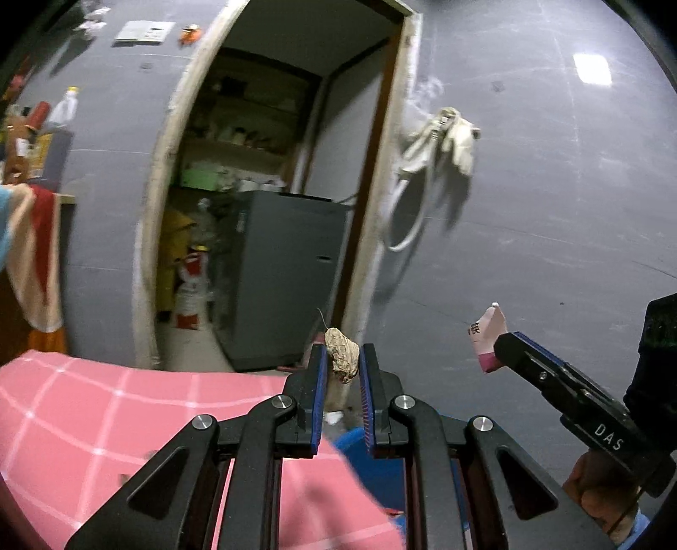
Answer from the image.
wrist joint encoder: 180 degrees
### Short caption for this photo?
Gripper holding a crumpled scrap above pink cloth

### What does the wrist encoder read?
The wrist encoder reads 180 degrees.

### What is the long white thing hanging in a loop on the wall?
Hose

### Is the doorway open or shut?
Open

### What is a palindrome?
A palindrome is a word or phrase that reads the same forwards and backwards.

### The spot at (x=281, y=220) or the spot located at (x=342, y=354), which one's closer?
the spot located at (x=342, y=354)

